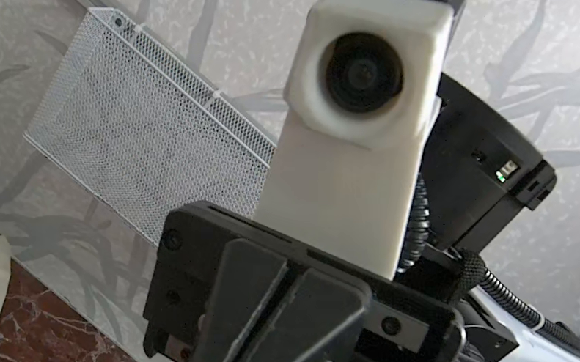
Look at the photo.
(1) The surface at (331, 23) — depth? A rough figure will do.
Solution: About 5 inches
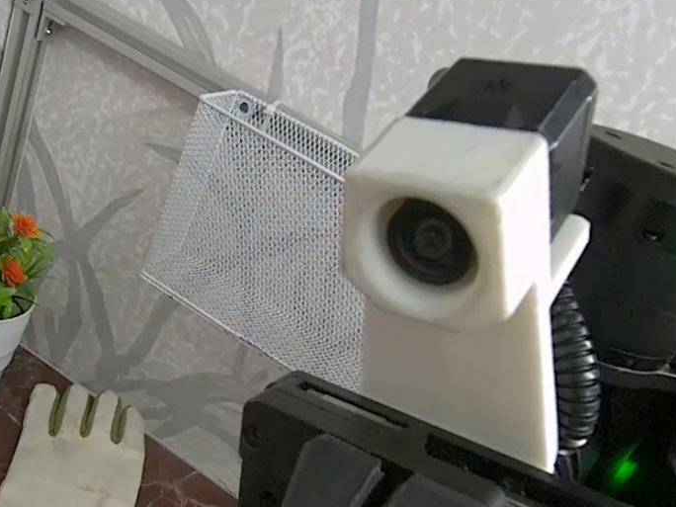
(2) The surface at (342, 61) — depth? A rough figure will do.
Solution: About 27 inches
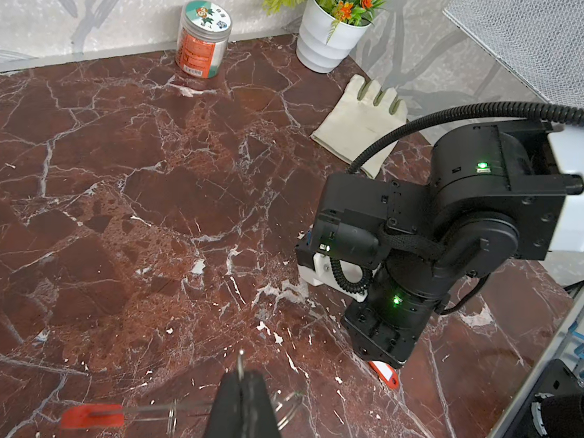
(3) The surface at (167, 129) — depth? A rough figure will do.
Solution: About 20 inches
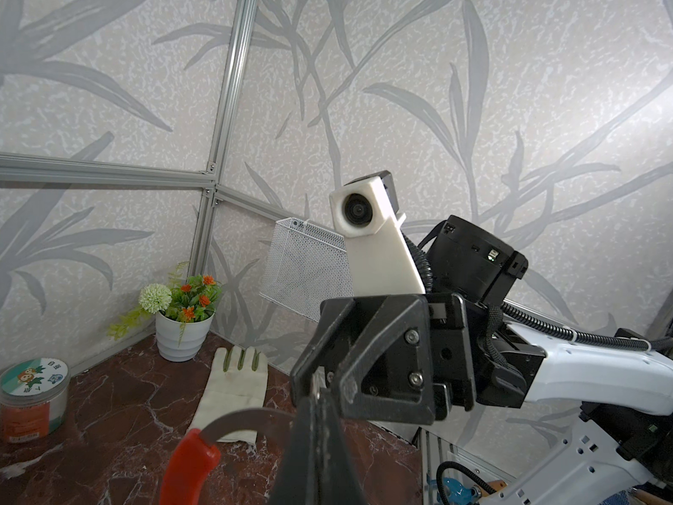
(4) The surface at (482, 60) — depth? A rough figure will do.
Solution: About 23 inches
